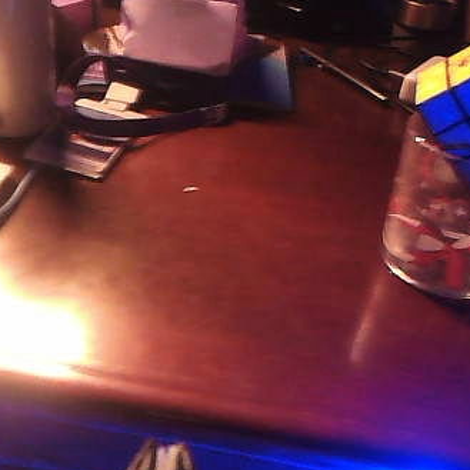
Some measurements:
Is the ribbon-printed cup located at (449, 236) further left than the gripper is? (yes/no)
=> No.
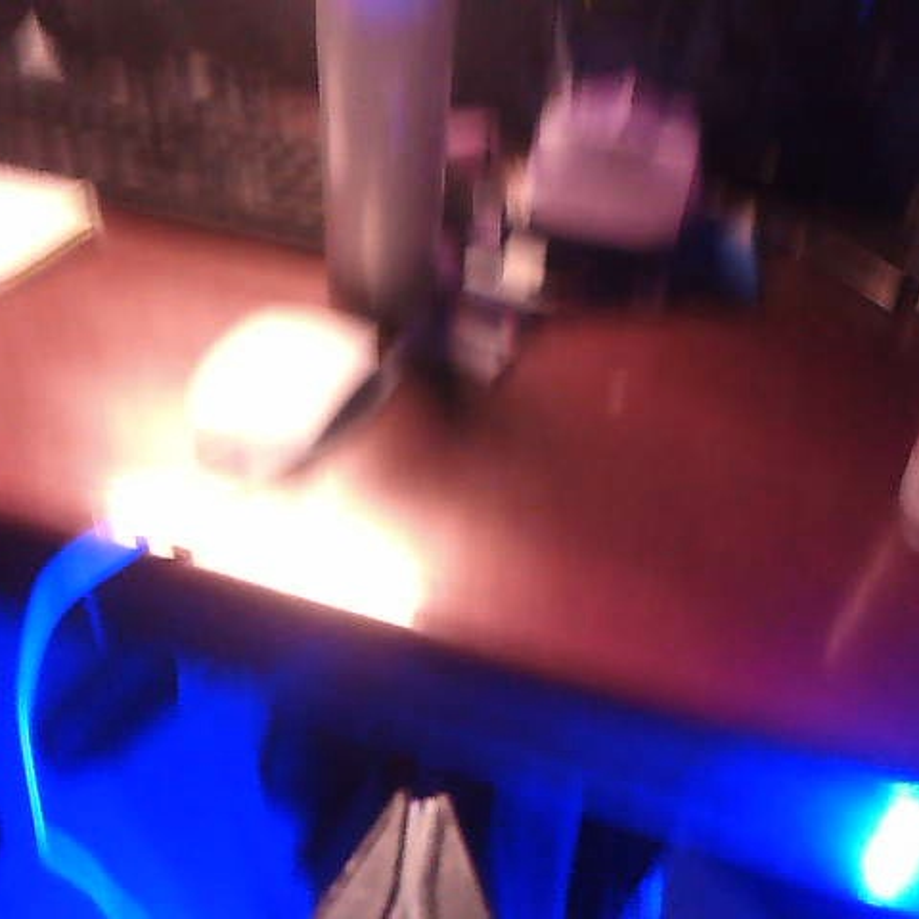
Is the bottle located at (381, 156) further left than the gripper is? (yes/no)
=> Yes.
